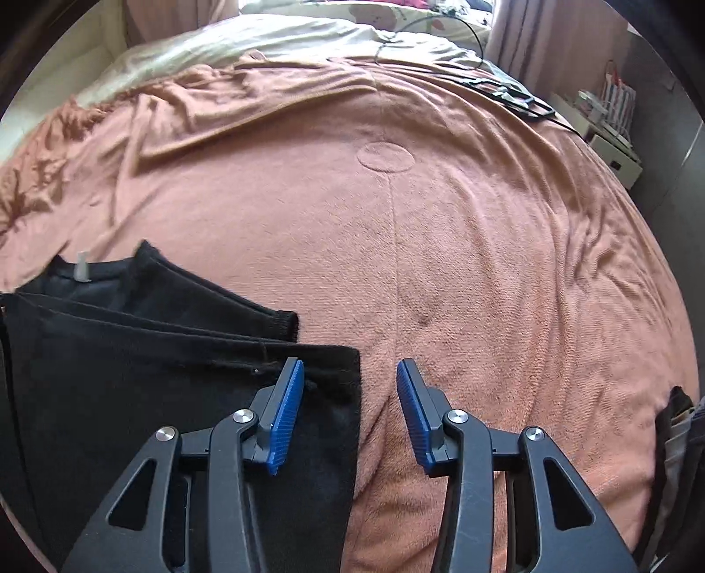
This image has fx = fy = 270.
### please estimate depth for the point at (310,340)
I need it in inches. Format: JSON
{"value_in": 6.9}

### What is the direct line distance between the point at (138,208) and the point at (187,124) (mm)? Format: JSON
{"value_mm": 158}

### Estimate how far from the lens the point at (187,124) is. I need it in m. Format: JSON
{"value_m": 0.286}

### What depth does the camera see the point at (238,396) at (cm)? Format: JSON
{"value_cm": 13.6}

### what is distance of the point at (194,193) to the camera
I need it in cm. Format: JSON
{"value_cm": 24.2}

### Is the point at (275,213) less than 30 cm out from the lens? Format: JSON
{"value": true}

